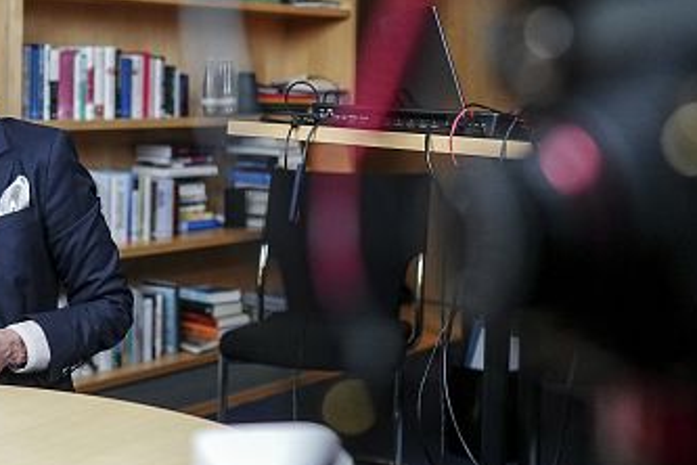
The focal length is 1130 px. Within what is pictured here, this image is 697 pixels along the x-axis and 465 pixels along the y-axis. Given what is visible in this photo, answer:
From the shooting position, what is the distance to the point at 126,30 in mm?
3792

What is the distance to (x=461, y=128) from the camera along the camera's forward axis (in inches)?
106

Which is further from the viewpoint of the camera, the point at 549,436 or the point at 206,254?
the point at 206,254

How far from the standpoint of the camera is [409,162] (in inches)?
154

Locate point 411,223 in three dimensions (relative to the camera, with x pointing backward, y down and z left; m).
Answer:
(-2.47, -0.02, -0.13)

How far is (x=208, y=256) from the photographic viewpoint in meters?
4.15

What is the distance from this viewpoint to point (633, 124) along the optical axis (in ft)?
1.48

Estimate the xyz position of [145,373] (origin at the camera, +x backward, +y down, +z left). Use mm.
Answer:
(-3545, 444, 639)

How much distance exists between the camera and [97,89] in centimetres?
346

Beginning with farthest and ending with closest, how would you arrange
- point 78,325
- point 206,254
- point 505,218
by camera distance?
point 206,254 > point 78,325 > point 505,218

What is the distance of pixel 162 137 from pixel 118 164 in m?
0.22

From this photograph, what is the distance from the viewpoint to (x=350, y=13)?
420 centimetres

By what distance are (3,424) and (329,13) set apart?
9.70ft

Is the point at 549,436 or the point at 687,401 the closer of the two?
the point at 687,401

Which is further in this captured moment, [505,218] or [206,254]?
[206,254]

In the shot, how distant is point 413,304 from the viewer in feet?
11.1

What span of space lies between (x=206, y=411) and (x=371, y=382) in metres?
3.39

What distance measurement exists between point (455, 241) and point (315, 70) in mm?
3899

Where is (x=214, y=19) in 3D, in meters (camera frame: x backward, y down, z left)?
(-0.82, -0.16, 0.10)

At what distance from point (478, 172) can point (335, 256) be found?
0.26ft

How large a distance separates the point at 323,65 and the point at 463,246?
3.88 metres

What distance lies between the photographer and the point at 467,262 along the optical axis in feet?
1.57

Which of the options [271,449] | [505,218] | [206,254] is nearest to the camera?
[505,218]
